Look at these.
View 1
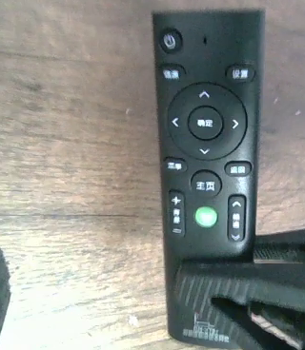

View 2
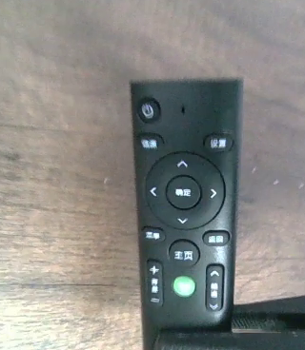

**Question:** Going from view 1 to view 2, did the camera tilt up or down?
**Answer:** up

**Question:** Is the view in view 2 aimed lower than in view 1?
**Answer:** no

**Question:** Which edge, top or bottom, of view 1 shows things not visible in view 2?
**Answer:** bottom

